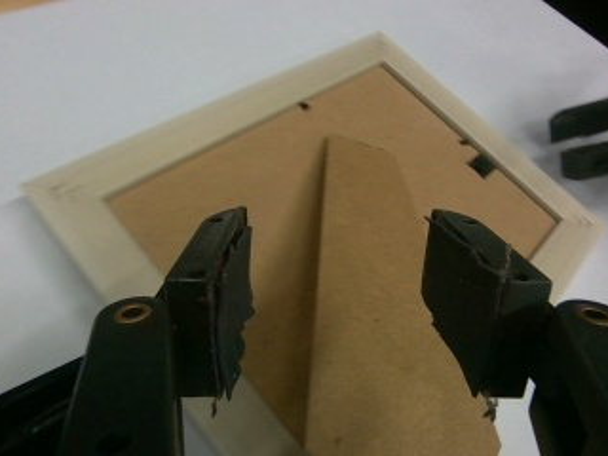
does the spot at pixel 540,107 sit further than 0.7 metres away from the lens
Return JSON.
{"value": false}
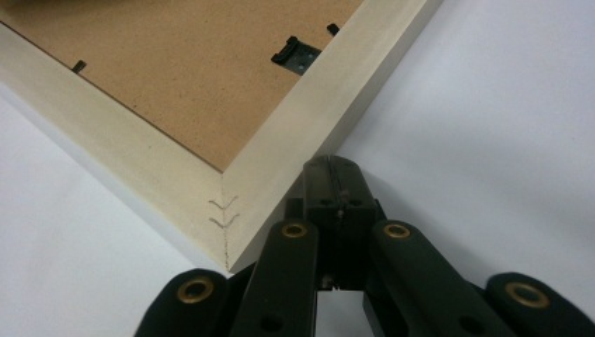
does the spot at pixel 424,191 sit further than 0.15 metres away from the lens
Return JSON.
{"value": false}
